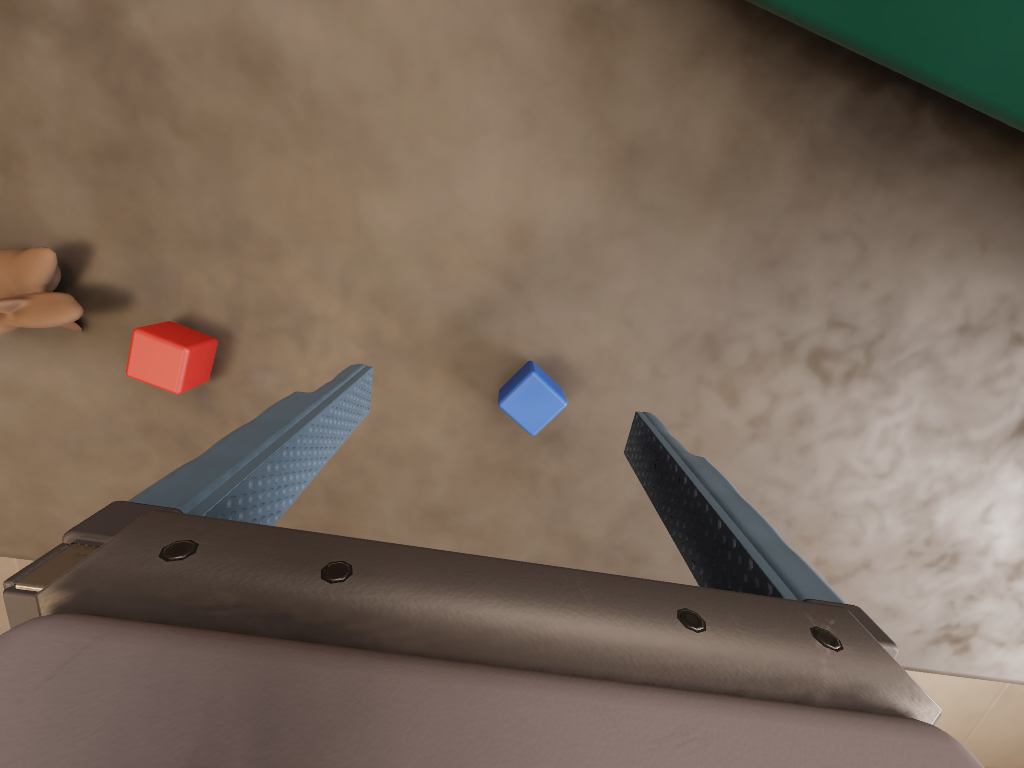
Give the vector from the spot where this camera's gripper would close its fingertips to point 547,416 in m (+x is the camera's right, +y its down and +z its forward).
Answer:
(0.027, 0.007, 0.058)

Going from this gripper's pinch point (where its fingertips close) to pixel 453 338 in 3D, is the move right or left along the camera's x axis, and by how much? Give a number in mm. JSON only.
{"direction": "left", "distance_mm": 35}

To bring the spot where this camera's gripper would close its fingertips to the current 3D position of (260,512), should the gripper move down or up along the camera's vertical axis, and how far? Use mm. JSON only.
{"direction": "down", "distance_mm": 21}

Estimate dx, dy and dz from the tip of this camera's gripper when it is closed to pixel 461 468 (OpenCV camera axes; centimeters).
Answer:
(-3.3, 4.9, 10.2)

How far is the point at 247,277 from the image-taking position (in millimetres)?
266

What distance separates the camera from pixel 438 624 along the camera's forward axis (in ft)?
0.199

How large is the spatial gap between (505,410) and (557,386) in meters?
0.041

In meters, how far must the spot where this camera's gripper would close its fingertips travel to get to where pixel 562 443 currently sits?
0.109

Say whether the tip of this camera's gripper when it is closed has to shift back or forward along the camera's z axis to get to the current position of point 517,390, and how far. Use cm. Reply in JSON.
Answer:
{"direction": "forward", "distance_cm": 5.2}

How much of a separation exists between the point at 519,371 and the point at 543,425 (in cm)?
4.0

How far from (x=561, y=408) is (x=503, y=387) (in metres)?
0.043

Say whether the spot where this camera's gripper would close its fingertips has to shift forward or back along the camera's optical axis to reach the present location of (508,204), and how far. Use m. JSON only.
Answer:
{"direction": "forward", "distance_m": 0.047}

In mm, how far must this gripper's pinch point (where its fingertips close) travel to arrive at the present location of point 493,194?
136

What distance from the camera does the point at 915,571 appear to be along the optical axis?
34.5 cm

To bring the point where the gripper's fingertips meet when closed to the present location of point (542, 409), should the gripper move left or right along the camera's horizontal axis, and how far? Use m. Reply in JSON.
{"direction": "right", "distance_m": 0.024}

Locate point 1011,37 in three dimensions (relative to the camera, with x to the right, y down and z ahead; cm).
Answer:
(18.6, -12.9, 15.6)

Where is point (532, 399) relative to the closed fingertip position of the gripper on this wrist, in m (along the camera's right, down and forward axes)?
(0.017, -0.004, 0.054)

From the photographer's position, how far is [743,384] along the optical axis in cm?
29.3

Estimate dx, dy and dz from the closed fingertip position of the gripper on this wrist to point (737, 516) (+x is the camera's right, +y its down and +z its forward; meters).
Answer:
(0.072, 0.026, -0.082)

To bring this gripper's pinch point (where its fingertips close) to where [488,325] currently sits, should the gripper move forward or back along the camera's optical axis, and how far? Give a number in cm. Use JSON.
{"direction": "forward", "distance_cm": 7.0}
